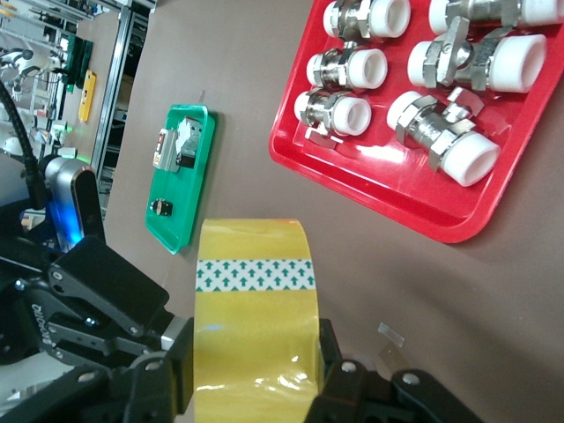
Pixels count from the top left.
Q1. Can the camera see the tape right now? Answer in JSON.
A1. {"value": true}

